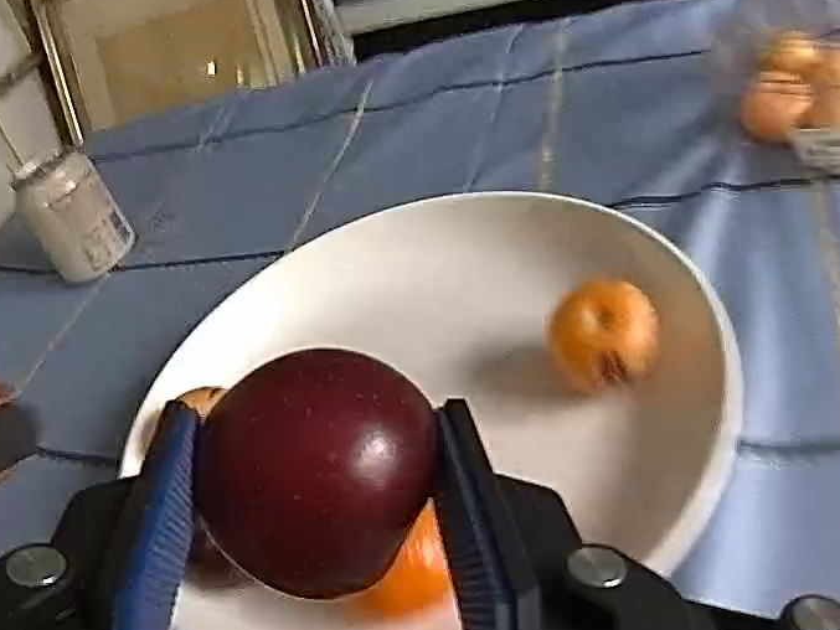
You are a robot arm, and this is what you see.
**Question:** How much jaw opening does the white can at pixel <65, 199> require?
**Answer:** 6.2cm.

**Question:** What's the biggest dimension of the white can at pixel <65, 199>?
**Answer:** 9.5cm.

**Question:** From this vantage point, how far off is the white oval plate at pixel <444, 288>?
**Answer:** 37.9cm.

